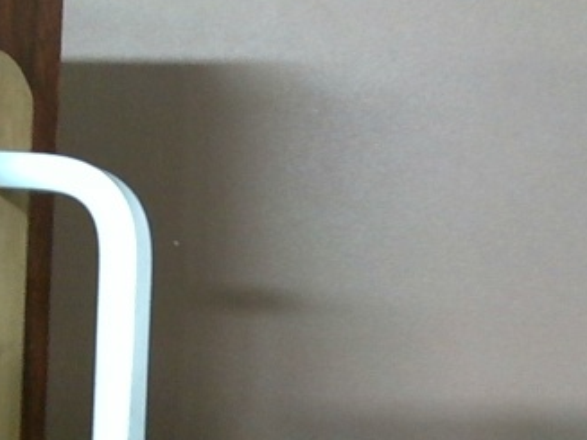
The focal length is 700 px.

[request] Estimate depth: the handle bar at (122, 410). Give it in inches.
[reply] 5.5 in
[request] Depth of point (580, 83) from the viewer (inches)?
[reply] 10.6 in
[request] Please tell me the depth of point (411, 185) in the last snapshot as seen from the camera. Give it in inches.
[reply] 10.9 in
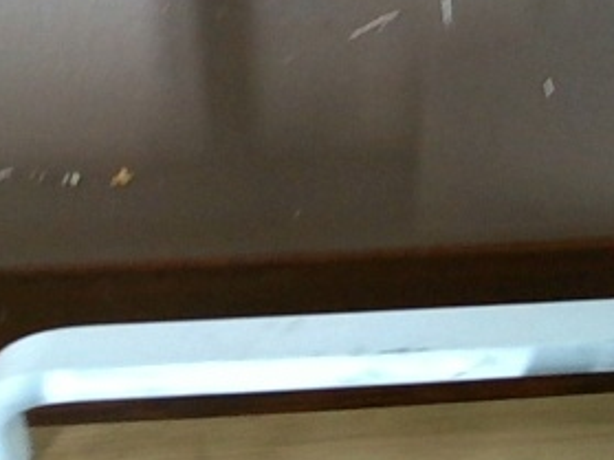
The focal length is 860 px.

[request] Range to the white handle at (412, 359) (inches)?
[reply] 5.8 in
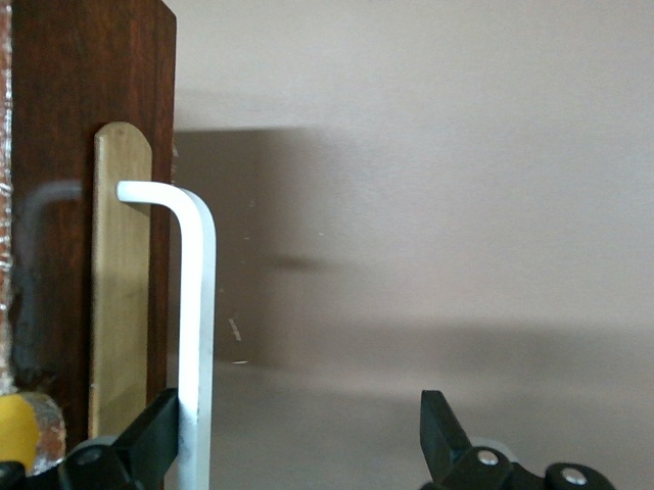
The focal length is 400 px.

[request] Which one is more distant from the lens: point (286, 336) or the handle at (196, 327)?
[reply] point (286, 336)
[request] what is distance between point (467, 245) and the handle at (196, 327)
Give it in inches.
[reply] 7.3 in
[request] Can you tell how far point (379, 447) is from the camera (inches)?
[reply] 10.8 in
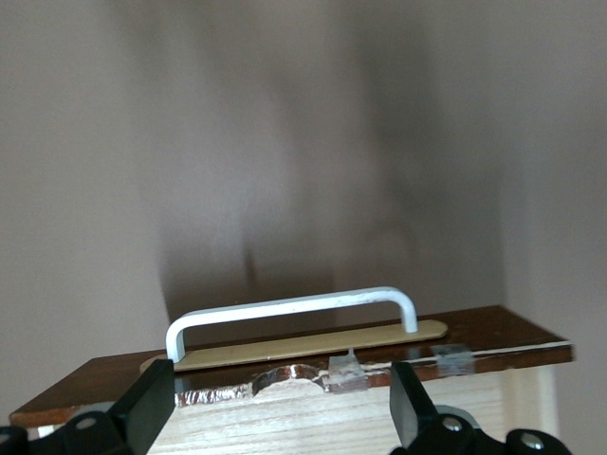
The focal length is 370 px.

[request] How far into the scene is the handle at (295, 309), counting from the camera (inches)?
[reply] 9.7 in
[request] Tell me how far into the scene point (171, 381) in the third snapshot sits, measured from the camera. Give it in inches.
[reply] 9.9 in
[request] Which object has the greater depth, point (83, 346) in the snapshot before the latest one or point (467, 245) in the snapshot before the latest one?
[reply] point (467, 245) in the snapshot before the latest one
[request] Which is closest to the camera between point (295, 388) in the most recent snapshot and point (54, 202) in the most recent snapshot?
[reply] point (295, 388) in the most recent snapshot
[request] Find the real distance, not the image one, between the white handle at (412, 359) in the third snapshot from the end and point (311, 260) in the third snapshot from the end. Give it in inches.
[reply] 6.7 in
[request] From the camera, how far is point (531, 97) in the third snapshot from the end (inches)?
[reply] 11.5 in
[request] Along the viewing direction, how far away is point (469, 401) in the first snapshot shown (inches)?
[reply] 10.5 in
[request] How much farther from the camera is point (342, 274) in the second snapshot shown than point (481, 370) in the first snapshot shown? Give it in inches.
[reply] 1.6 in
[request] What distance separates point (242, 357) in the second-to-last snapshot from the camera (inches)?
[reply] 11.4 in
